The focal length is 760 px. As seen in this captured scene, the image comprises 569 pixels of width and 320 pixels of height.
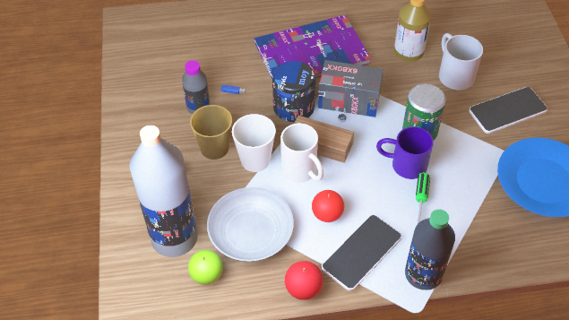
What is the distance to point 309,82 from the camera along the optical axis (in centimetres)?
152.1

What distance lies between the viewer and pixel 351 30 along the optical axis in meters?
1.740

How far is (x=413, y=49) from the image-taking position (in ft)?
5.473

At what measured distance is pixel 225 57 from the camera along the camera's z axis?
1.710 meters

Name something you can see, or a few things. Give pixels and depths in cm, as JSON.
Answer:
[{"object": "cup", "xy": [212, 125], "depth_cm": 154.6}, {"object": "block", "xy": [330, 139], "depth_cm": 151.4}, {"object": "mug", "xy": [459, 69], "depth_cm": 159.6}]

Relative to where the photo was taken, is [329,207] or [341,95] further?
[341,95]

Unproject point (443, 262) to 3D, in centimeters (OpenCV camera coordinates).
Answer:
(27.1, 17.3, 128.6)

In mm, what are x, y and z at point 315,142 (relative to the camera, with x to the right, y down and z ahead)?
(59, -32, 1434)

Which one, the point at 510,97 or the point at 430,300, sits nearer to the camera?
the point at 430,300

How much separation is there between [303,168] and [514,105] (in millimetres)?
495

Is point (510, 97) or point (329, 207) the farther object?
point (510, 97)

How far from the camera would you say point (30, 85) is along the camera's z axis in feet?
9.001

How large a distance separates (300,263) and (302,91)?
372 millimetres

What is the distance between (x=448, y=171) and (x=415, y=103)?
15.6 centimetres

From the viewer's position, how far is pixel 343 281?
4.464 ft

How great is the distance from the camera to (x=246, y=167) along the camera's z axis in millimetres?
1508

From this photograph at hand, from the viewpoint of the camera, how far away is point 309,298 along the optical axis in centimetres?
132.2

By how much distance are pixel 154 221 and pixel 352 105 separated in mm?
506
